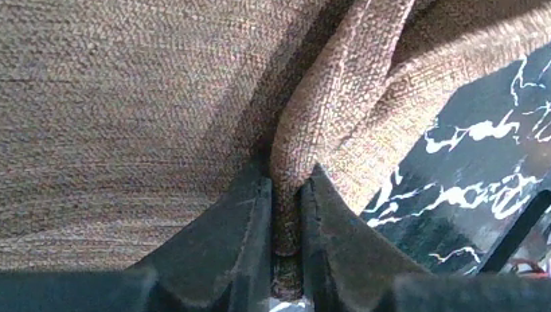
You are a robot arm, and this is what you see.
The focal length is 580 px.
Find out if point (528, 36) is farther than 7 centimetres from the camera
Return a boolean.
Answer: True
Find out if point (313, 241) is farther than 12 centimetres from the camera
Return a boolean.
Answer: False
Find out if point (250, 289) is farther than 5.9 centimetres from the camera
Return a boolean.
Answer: True
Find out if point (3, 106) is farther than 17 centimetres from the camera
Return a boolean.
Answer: False
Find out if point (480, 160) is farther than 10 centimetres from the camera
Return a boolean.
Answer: True
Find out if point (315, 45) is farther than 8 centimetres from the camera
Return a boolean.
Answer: True
